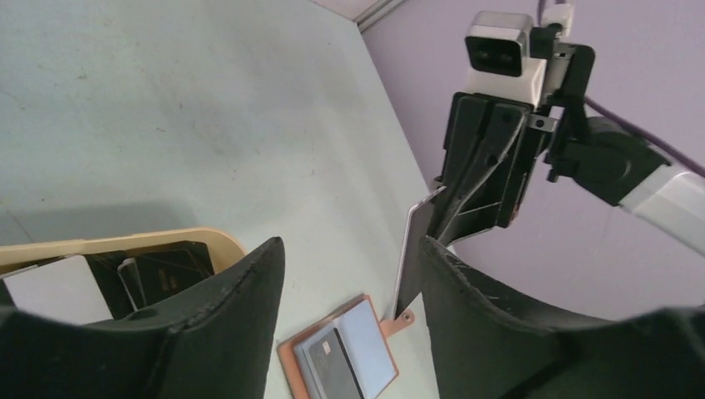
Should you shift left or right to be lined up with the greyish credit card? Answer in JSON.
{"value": "left"}
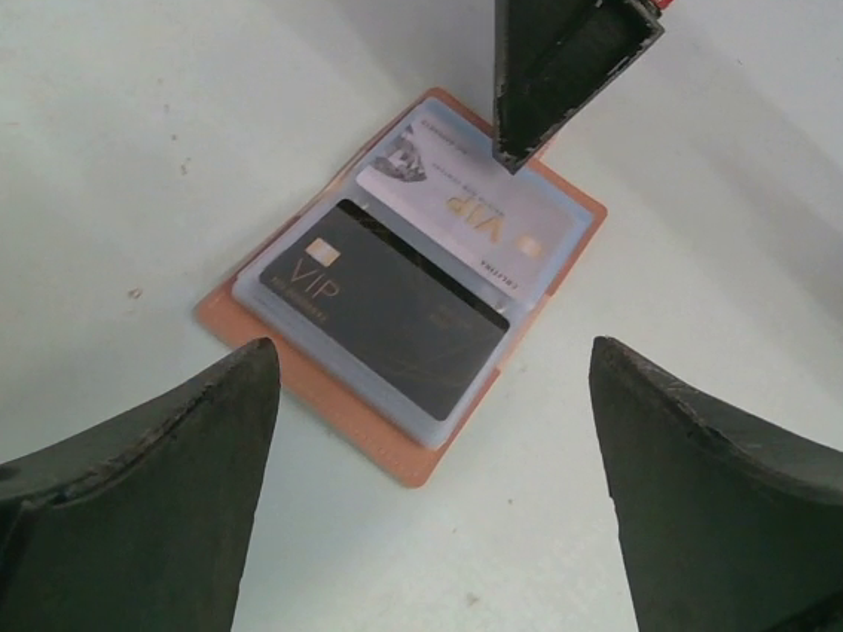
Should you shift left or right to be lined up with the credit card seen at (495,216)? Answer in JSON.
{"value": "right"}
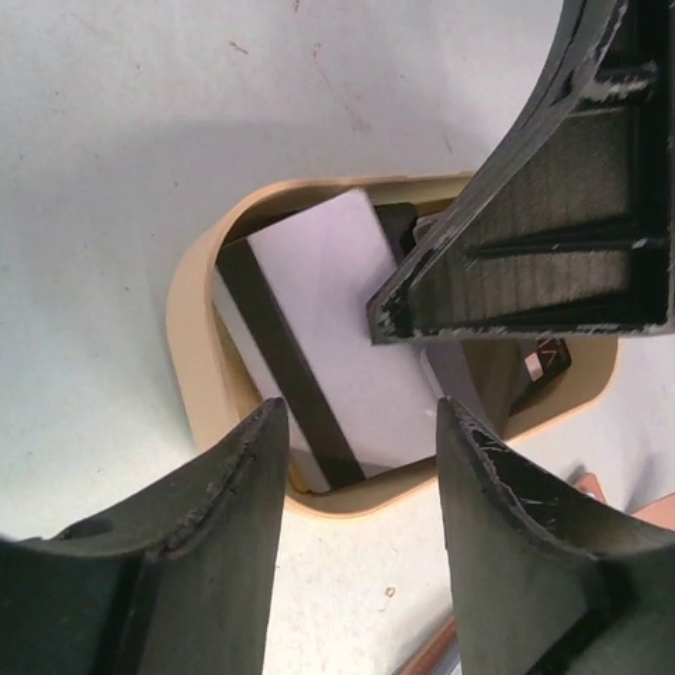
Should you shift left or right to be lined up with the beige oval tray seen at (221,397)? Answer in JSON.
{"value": "left"}
